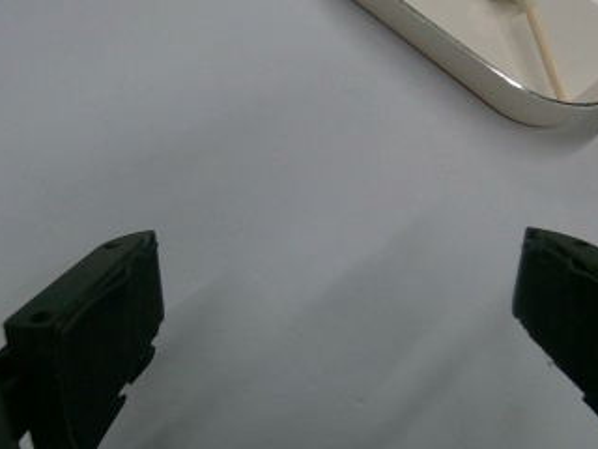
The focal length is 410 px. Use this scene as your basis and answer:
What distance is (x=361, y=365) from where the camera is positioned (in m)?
0.11

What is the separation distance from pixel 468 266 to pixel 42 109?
15.5 cm

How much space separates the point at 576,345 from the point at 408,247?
0.06 meters

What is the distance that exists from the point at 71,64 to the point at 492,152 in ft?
0.54

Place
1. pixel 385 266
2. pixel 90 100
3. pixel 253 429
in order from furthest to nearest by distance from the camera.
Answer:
pixel 90 100, pixel 385 266, pixel 253 429

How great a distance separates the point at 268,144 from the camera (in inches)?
5.68

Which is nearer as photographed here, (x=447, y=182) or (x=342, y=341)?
(x=342, y=341)

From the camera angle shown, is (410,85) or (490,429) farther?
(410,85)

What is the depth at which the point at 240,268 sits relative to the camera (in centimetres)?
12.0

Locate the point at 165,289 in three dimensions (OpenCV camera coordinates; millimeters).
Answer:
(-38, 18, 115)

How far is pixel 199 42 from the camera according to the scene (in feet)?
0.55

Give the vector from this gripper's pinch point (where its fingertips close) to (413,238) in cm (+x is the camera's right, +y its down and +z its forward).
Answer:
(2.8, -0.2, 1.8)

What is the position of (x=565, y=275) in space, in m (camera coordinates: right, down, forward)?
(0.050, 0.010, 0.077)

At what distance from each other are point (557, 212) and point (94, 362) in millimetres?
148

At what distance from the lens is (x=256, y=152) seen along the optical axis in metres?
0.14

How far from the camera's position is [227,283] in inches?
4.62

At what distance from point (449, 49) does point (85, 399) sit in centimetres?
16.5

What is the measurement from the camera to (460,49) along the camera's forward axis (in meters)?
0.15

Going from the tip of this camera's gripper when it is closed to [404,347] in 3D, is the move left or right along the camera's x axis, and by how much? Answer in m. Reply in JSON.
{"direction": "right", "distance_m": 0.020}

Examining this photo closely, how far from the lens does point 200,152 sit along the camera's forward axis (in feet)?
0.46

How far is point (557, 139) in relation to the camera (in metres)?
0.16

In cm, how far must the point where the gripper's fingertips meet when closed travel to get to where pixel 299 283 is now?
1.6

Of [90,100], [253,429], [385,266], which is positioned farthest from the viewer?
[90,100]

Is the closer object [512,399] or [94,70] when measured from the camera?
[512,399]

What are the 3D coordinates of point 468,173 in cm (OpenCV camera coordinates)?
(6.1, -1.9, 14.6)

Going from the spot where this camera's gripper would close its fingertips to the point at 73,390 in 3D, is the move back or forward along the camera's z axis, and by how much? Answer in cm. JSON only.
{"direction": "back", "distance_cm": 5.4}

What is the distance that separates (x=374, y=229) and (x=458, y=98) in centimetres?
7.5
